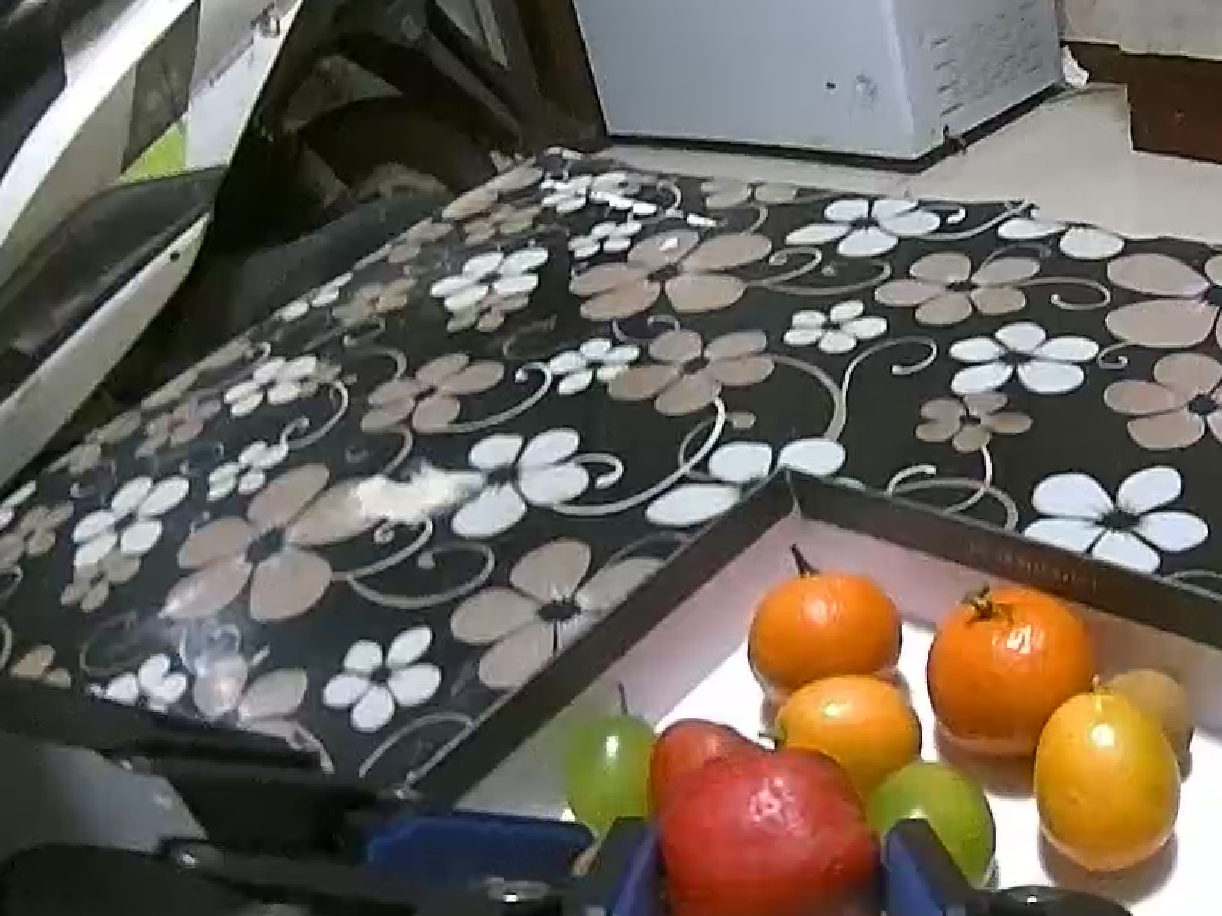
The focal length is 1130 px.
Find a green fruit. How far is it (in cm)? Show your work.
Position in the image: (927, 785)
Edge pixels: (883, 782), (995, 843)
Apparent size = √((995 - 883)² + (843 - 782)²) = 128 px
Physical size ≈ 2.8 cm
Depth = focal length × physical size / apparent size = 1130 × 2.8 / 128 = 24.7 cm
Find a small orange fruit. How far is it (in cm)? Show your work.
Position in the image: (818, 627)
Edge pixels: (748, 635), (893, 602)
Apparent size = √((893 - 748)² + (635 - 602)²) = 149 px
Physical size ≈ 3.7 cm
Depth = focal length × physical size / apparent size = 1130 × 3.7 / 149 = 28.1 cm
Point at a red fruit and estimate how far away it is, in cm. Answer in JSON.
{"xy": [766, 845], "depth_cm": 13.6}
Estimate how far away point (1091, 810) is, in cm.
22.7
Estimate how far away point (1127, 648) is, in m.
0.268
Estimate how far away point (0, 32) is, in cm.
83.9
